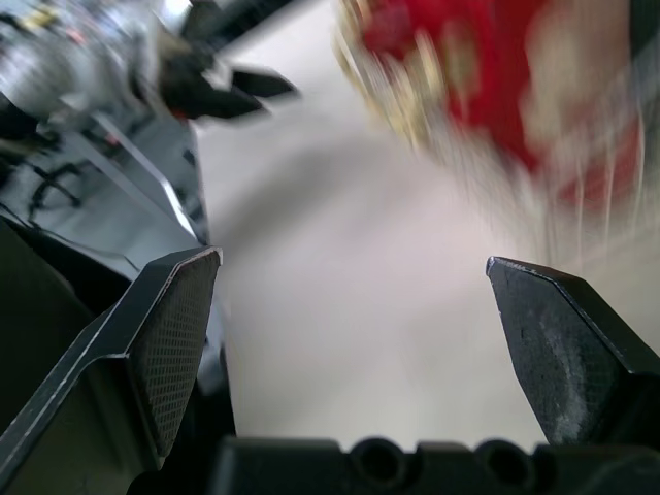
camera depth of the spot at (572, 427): 7 cm
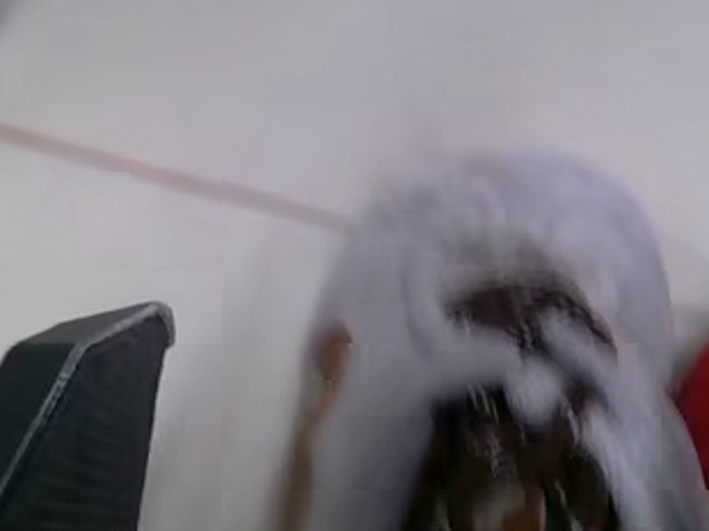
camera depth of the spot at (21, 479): 7 cm
